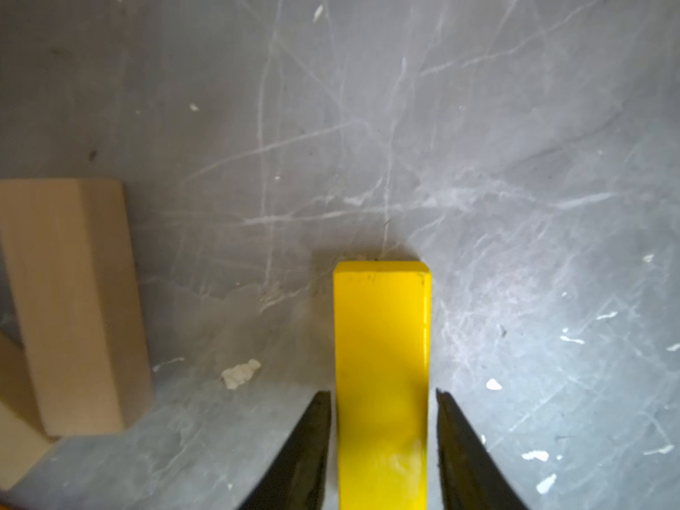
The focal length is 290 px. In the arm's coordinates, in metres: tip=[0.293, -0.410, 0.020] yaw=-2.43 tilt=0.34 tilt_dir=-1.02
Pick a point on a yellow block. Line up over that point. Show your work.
Yellow block: pixel (381, 331)
Going straight down, the gripper lands at: (378, 408)
Offset right in the image ≈ 0.001 m
Offset up in the image ≈ 0.027 m
Image right, in the arm's axes = (cos(yaw), sin(yaw)) = (cos(-2.43), sin(-2.43)) = (-0.757, -0.653)
Image up, in the arm's axes = (-sin(yaw), cos(yaw)) = (0.653, -0.757)
Move = offset right × image right + offset up × image up = 0.001 × (-0.757, -0.653) + 0.027 × (0.653, -0.757) = (0.017, -0.021) m
Goal = tip + move = (0.293, -0.410) + (0.017, -0.021) = (0.310, -0.431) m
Length of the move = √(0.017² + (-0.021)²) = 0.027 m
Lined up before the move (within 0.02 m)? 0.027 ≥ 0.02, so no
